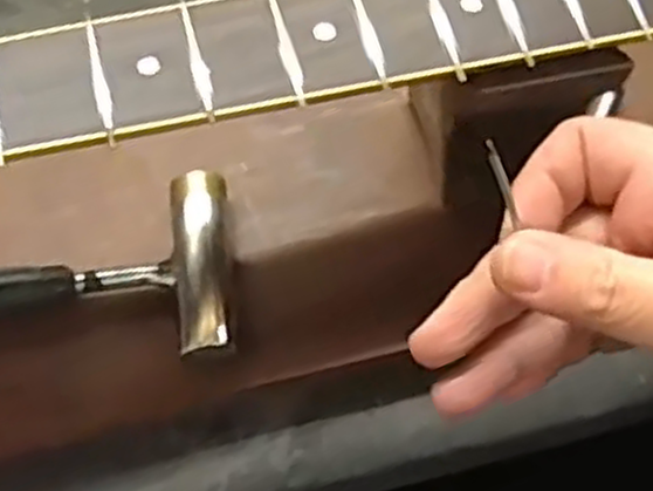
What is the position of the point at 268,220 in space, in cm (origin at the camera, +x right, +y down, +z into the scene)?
(-2.5, -1.1, 40.8)

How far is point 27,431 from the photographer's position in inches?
14.56

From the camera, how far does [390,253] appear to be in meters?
0.405

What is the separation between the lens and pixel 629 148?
0.279 m

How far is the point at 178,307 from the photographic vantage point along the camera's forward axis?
1.238ft

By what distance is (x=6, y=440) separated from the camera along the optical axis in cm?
36.9

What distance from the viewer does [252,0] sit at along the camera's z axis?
320 millimetres

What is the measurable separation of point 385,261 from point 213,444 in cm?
10.6

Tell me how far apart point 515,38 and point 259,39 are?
0.091 m

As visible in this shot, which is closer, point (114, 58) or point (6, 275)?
point (114, 58)

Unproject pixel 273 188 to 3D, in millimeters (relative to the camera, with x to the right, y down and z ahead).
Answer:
(-24, -26, 416)

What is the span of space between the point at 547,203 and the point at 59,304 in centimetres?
20.4

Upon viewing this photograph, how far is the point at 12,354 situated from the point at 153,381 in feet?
0.185

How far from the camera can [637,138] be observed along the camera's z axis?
27.9 centimetres

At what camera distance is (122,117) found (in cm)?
30.0

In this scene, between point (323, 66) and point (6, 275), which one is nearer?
point (323, 66)

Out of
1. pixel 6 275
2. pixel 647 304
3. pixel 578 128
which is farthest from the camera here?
pixel 6 275

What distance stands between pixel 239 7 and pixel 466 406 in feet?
0.511

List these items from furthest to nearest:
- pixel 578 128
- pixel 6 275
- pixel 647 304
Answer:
1. pixel 6 275
2. pixel 578 128
3. pixel 647 304

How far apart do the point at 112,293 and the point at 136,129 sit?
10.2 cm

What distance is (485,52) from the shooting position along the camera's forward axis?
318 millimetres

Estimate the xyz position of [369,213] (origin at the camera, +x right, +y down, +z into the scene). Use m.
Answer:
(0.019, -0.015, 0.408)
